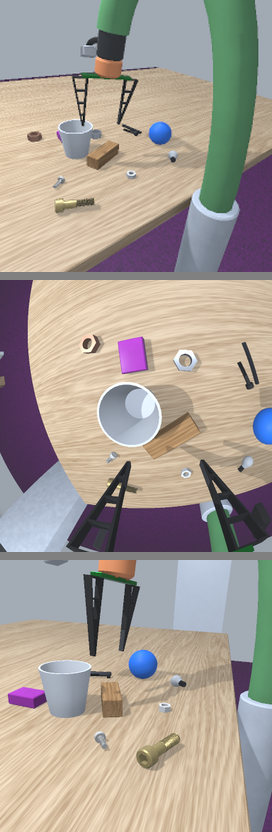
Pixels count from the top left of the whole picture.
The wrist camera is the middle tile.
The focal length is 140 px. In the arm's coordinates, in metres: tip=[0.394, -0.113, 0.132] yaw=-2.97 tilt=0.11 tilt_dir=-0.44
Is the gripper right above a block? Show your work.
Block: pixel (172, 436)
Spot straight below the gripper: (167, 439)
Offset right in the picture ≈ 0.008 m
Offset up in the picture ≈ 0.006 m
Picture right, in the arm's axes = (cos(yaw), sin(yaw)) = (cos(-2.97), sin(-2.97)) = (-0.985, -0.171)
Picture up, in the arm's axes = (-sin(yaw), cos(yaw)) = (0.171, -0.985)
Move = offset right × picture right + offset up × picture up = 0.008 × (-0.985, -0.171) + 0.006 × (0.171, -0.985) = (-0.007, -0.007) m
Target = tip + move = (0.394, -0.113) + (-0.007, -0.007) = (0.387, -0.120) m
Length of the move = √((-0.007)² + (-0.007)²) = 0.010 m
Lined up (within 0.02 m)? 0.010 < 0.02, so yes
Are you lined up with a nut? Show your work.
Nut: pixel (186, 474)
Spot straight below the gripper: (167, 439)
Offset right in the picture ≈ 0.042 m
Offset up in the picture ≈ -0.098 m
Picture right, in the arm's axes = (cos(yaw), sin(yaw)) = (cos(-2.97), sin(-2.97)) = (-0.985, -0.171)
Picture up, in the arm's axes = (-sin(yaw), cos(yaw)) = (0.171, -0.985)
Move = offset right × picture right + offset up × picture up = 0.042 × (-0.985, -0.171) + (-0.098) × (0.171, -0.985) = (-0.058, 0.089) m
Target = tip + move = (0.394, -0.113) + (-0.058, 0.089) = (0.336, -0.024) m
Length of the move = √((-0.058)² + 0.089²) = 0.106 m
Lined up (within 0.02 m)? 0.106 ≥ 0.02, so no
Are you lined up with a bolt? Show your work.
Bolt: pixel (112, 456)
Spot straight below the gripper: (167, 439)
Offset right in the picture ≈ -0.108 m
Offset up in the picture ≈ -0.053 m
Picture right, in the arm's axes = (cos(yaw), sin(yaw)) = (cos(-2.97), sin(-2.97)) = (-0.985, -0.171)
Picture up, in the arm's axes = (-sin(yaw), cos(yaw)) = (0.171, -0.985)
Move = offset right × picture right + offset up × picture up = -0.108 × (-0.985, -0.171) + (-0.053) × (0.171, -0.985) = (0.097, 0.071) m
Target = tip + move = (0.394, -0.113) + (0.097, 0.071) = (0.491, -0.042) m
Length of the move = √(0.097² + 0.071²) = 0.120 m
Lined up (within 0.02 m)? 0.120 ≥ 0.02, so no
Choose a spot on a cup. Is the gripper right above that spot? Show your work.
Cup: pixel (129, 414)
Spot straight below the gripper: (167, 439)
Offset right in the picture ≈ -0.068 m
Offset up in the picture ≈ 0.032 m
Picture right, in the arm's axes = (cos(yaw), sin(yaw)) = (cos(-2.97), sin(-2.97)) = (-0.985, -0.171)
Picture up, in the arm's axes = (-sin(yaw), cos(yaw)) = (0.171, -0.985)
Move = offset right × picture right + offset up × picture up = -0.068 × (-0.985, -0.171) + 0.032 × (0.171, -0.985) = (0.072, -0.020) m
Target = tip + move = (0.394, -0.113) + (0.072, -0.020) = (0.466, -0.133) m
Length of the move = √(0.072² + (-0.020)²) = 0.075 m
Lined up (within 0.02 m)? 0.075 ≥ 0.02, so no
